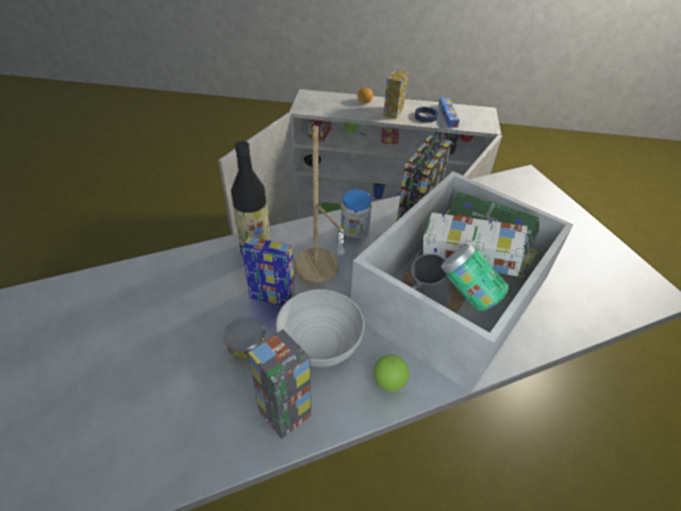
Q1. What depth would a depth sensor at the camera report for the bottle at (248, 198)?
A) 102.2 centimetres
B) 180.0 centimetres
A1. A

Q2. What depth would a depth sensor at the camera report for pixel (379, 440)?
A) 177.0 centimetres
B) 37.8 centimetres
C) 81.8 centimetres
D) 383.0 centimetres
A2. A

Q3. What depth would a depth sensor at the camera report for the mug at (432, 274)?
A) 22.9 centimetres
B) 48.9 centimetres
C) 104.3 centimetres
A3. C

